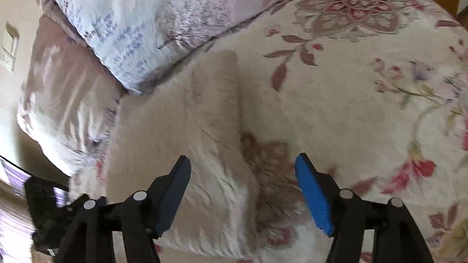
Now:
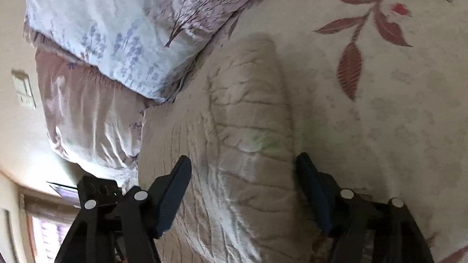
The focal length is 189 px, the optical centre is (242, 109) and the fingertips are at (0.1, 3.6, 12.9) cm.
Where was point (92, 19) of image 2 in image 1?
[111, 7]
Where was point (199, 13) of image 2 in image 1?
[191, 31]
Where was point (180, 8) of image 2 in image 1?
[179, 23]
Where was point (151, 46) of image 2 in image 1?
[148, 45]
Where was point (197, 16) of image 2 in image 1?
[189, 32]
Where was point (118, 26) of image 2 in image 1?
[130, 21]
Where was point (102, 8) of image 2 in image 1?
[124, 2]
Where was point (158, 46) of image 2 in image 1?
[153, 47]
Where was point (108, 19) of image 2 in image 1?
[125, 12]
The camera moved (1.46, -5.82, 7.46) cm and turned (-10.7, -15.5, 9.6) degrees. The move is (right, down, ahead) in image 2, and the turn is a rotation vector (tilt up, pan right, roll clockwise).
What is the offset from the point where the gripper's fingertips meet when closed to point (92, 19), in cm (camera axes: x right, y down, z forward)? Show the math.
In image 1: (111, 7)
Lens distortion: noticeable, but triangulation still works here
Corrected for the turn = (111, 7) rotated by (10.7, 15.5, -9.6) degrees = (150, -4)
Disparity in x = 150 - 92 = 58 px
Pixels from centre = 150 - 242 = -92 px
Depth = (focal length × move right - pixels from centre × move ahead) / disparity = (189 × 1.46 - (-92) × 7.46) / 58 = (275.94 - (-686.32)) / 58 = 962.26 / 58 = 16.6 cm
Right of the camera ≈ -19.7 cm
Down from the camera ≈ -11.9 cm
Offset = (right, down, depth) - fingertips = (-19.7, -11.9, 16.6) - (0.1, 3.6, 12.9) = (-19.8, -15.5, 3.7) cm
If I closed now, would that point be between the fingertips? no
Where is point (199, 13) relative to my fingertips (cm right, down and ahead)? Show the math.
In image 1: (191, 31)
Lens distortion: too large to triangulate
Depth ≈ 18.9 cm
Right of the camera ≈ -4.9 cm
Down from the camera ≈ -10.8 cm
Offset = (right, down, depth) - fingertips = (-4.9, -10.8, 18.9) - (0.1, 3.6, 12.9) = (-5.0, -14.4, 6.0) cm
If I closed now, would that point be between the fingertips? no
